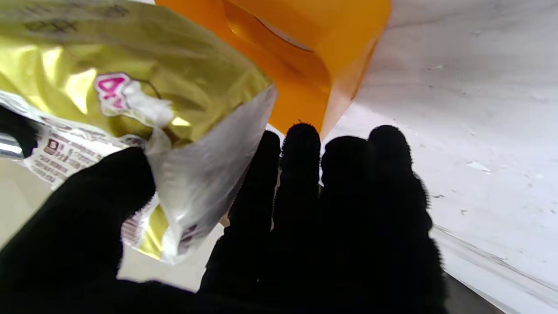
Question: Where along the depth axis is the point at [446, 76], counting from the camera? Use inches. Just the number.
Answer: 5.4

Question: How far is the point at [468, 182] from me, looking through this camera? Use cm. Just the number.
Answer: 19.0

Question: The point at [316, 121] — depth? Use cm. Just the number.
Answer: 21.8

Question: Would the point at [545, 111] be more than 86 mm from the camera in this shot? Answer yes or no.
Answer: Yes

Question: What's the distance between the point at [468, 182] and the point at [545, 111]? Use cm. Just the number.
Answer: 8.8

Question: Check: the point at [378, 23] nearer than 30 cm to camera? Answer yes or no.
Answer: Yes

